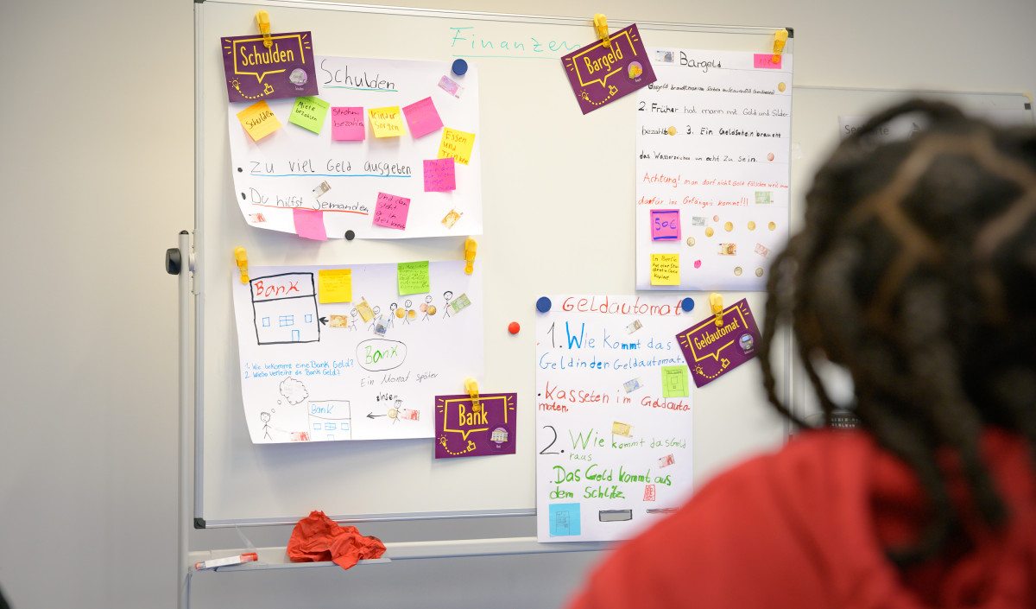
Would you mind estimating how wide the large white paper poster at (353, 350) is? Answer in m. A rough figure will do. Return JSON.

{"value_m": 0.6}

What is the longest dimension of the red cloth on whiteboard tray? Answer in m. A rough figure will do. Return JSON.

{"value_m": 0.2}

Find the distance between the red cloth on whiteboard tray and the camera. Answer in m. A rough figure will do. Return JSON.

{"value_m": 2.1}

